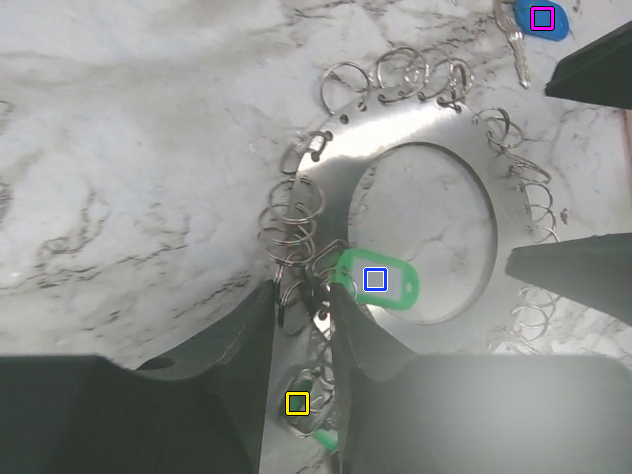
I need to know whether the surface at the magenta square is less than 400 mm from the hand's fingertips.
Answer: yes
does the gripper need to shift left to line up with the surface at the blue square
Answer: no
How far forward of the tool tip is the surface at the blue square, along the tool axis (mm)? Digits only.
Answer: 14
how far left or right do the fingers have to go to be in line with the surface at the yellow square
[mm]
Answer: 2 to the left
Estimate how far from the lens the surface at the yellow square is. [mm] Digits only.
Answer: 154
